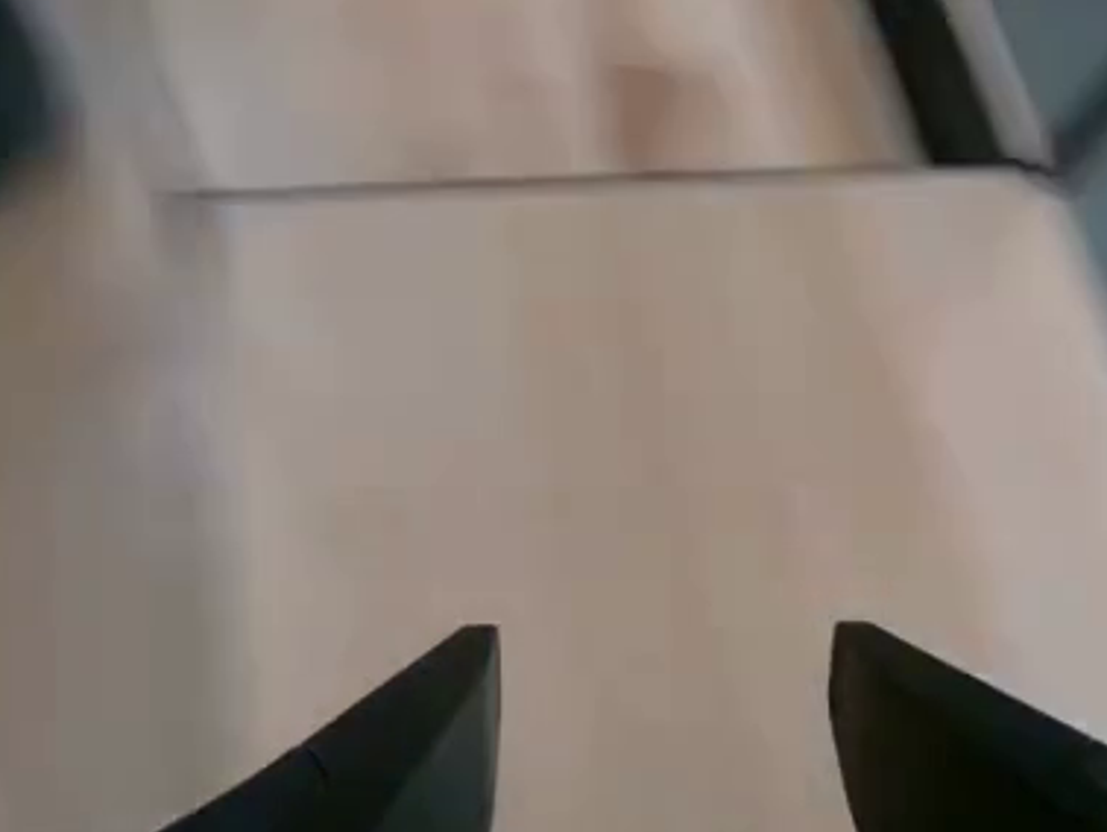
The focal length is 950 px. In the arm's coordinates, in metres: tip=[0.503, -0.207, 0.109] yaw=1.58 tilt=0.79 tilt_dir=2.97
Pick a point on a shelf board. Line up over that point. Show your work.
Shelf board: pixel (601, 353)
Spot straight below the gripper: (583, 748)
Offset right in the image ≈ 0.003 m
Offset up in the image ≈ 0.079 m
Image right, in the arm's axes = (cos(yaw), sin(yaw)) = (cos(1.58), sin(1.58)) = (-0.009, 1.000)
Image up, in the arm's axes = (-sin(yaw), cos(yaw)) = (-1.000, -0.009)
Move = offset right × image right + offset up × image up = 0.003 × (-0.009, 1.000) + 0.079 × (-1.000, -0.009) = (-0.079, 0.002) m
Target = tip + move = (0.503, -0.207) + (-0.079, 0.002) = (0.424, -0.205) m
Length of the move = √((-0.079)² + 0.002²) = 0.079 m
Lined up to begin with (within 0.02 m)? 0.079 ≥ 0.02, so no
